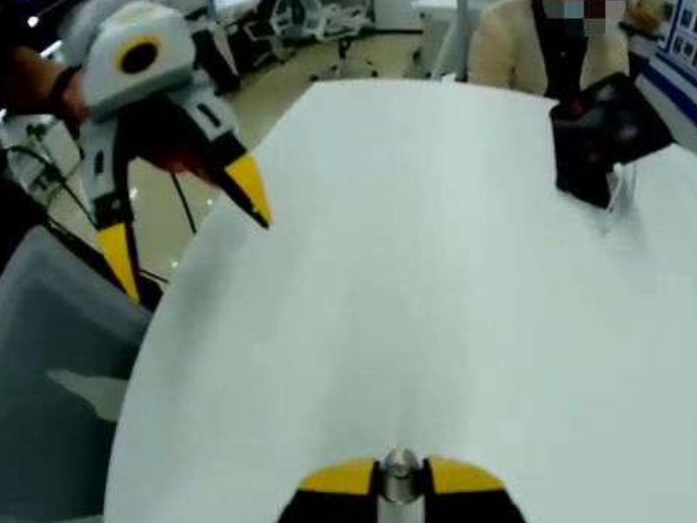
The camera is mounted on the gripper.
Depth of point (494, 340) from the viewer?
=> Approximately 0.20 meters
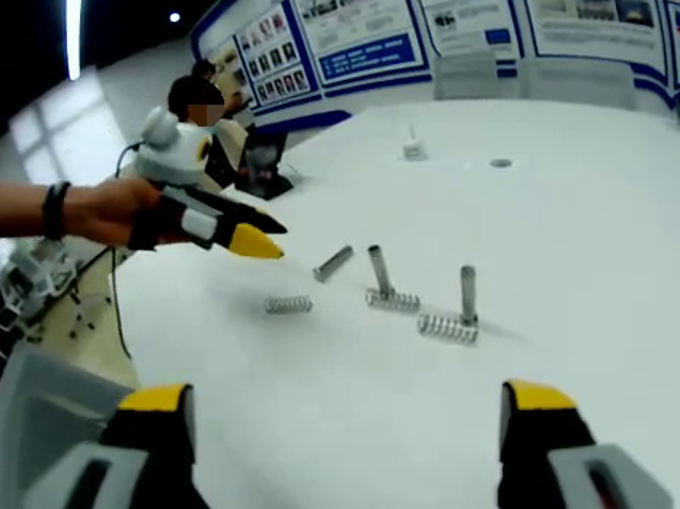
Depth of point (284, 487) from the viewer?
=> Approximately 0.17 meters
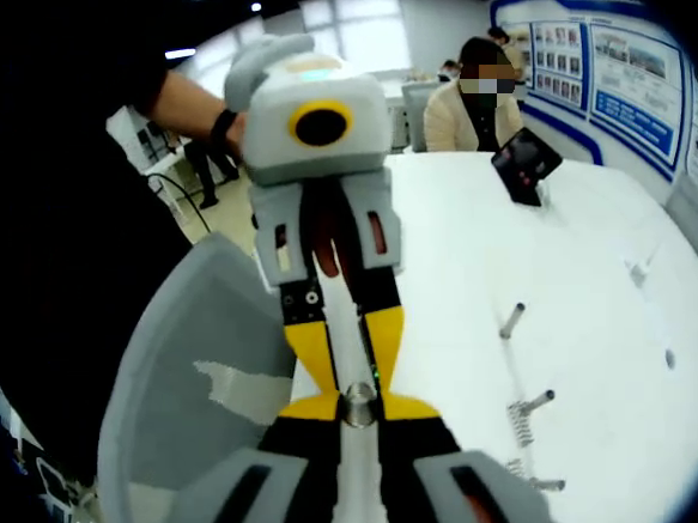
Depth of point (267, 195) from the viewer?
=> Approximately 0.13 meters
